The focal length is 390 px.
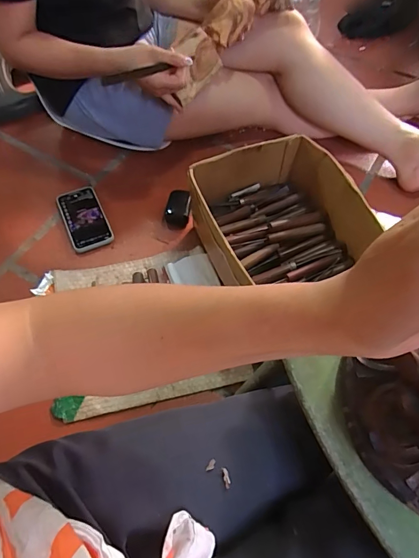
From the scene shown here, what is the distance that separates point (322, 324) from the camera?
7.12 inches

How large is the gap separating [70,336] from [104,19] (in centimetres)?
75.6

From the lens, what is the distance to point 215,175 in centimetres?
68.9

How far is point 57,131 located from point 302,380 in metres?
0.814

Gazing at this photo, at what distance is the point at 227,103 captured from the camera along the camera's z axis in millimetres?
845

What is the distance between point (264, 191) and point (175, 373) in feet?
1.901

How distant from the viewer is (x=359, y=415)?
31.7 cm

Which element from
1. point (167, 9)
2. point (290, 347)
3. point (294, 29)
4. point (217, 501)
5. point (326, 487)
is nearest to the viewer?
point (290, 347)

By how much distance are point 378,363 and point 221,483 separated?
181 millimetres

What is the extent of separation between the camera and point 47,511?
271 millimetres

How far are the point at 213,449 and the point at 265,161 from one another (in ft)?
1.705

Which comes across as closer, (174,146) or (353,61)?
(174,146)

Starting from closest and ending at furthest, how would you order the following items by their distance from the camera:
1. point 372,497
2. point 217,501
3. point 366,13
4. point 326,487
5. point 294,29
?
point 372,497 → point 217,501 → point 326,487 → point 294,29 → point 366,13

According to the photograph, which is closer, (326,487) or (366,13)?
(326,487)

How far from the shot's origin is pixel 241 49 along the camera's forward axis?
823 mm

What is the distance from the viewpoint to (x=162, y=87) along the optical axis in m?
0.686

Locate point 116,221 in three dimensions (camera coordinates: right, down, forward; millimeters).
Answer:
(-190, -116, 816)

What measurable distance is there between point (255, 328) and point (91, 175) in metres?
0.774

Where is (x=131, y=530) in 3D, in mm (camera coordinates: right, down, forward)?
(-64, 207, 309)

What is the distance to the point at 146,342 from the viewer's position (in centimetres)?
23.0

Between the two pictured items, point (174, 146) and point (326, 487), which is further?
point (174, 146)

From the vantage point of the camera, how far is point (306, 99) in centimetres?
87.8

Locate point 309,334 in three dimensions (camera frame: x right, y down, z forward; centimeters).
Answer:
(4.9, 2.8, 18.8)
